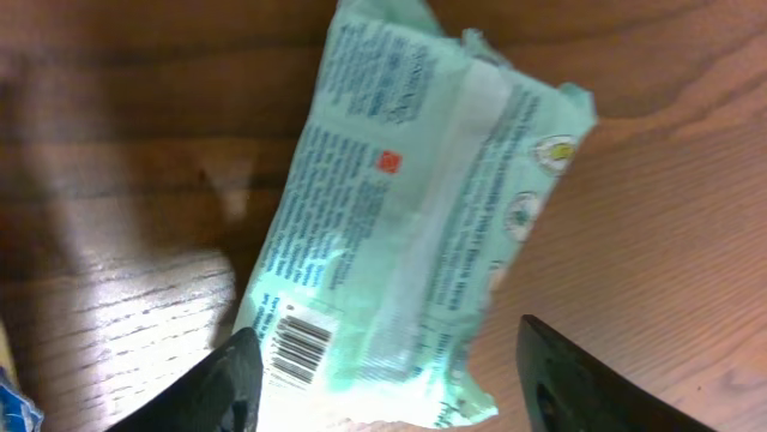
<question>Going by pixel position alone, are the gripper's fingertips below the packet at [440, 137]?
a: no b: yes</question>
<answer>b</answer>
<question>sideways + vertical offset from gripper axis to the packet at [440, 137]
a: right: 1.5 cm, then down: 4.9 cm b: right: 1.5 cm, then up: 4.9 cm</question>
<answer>b</answer>
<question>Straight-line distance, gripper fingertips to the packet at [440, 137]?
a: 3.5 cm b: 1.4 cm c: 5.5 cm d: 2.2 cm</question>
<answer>c</answer>
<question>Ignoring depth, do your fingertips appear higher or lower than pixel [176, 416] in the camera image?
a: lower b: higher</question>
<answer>b</answer>
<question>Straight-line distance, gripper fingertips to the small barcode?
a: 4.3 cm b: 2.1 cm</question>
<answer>b</answer>
